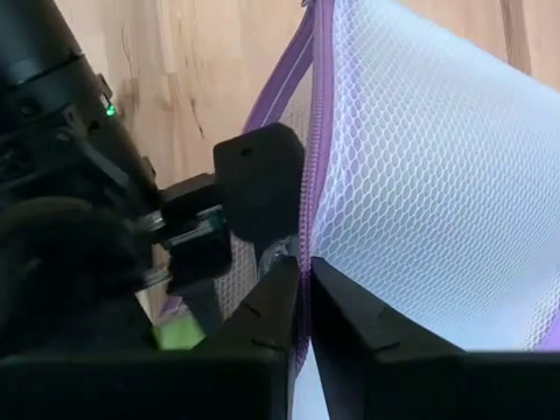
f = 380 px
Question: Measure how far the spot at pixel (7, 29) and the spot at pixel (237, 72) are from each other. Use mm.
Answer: 145 millimetres.

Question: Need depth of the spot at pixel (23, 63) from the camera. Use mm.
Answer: 111 millimetres.

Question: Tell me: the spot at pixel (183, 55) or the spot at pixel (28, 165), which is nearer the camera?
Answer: The spot at pixel (28, 165).

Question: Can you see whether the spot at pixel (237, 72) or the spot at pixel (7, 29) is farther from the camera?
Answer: The spot at pixel (237, 72).

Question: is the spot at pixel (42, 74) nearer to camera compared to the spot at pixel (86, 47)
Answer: Yes.

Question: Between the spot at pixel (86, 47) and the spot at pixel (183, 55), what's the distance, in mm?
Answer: 64 millimetres.

